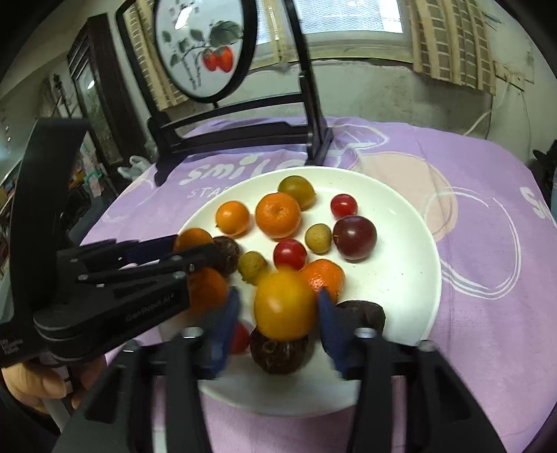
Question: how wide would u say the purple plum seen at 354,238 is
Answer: 3.8 cm

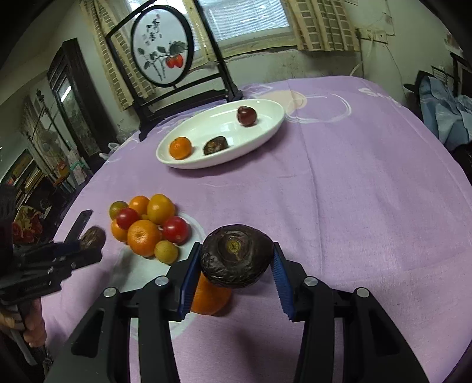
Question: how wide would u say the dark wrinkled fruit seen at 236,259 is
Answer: 4.4 cm

